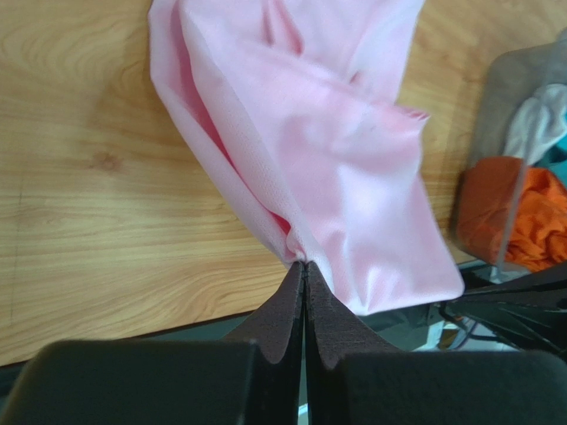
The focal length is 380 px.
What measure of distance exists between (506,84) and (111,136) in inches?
20.80

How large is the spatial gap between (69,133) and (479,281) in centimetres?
53.2

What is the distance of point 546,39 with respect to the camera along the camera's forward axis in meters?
0.585

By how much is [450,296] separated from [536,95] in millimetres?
454

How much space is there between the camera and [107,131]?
0.223 m

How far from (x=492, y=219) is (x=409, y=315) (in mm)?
161

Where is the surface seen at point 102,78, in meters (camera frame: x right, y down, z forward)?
(-0.098, -0.073, 0.215)

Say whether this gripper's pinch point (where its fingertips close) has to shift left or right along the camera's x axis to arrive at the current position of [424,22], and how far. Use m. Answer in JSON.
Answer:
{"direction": "right", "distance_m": 0.136}

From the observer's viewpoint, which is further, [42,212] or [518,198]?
[518,198]

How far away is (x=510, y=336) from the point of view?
0.285m

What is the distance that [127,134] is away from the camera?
23.0cm

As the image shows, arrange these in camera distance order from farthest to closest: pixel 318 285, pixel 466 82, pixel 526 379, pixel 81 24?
pixel 466 82 → pixel 81 24 → pixel 318 285 → pixel 526 379

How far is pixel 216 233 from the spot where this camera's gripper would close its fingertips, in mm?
147

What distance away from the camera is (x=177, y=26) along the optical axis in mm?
224

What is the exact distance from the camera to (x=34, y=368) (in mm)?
33

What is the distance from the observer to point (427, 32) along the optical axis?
387mm

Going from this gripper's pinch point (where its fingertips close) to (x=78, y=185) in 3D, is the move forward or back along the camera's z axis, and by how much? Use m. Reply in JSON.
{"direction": "forward", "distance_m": 0.071}

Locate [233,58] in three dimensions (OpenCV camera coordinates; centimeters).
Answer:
(-3.1, -9.8, 24.5)

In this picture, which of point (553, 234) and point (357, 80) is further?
point (553, 234)

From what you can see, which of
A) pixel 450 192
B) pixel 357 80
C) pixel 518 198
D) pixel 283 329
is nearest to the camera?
pixel 283 329

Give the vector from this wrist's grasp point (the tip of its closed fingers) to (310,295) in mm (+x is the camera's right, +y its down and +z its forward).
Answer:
(-1, 2, -46)

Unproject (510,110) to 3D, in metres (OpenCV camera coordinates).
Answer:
(0.340, -0.154, 0.553)

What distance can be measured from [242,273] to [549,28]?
0.631 meters

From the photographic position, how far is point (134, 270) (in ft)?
0.826

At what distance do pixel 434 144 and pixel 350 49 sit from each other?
0.197 m

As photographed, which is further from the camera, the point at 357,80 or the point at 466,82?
the point at 466,82

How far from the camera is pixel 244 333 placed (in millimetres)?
80
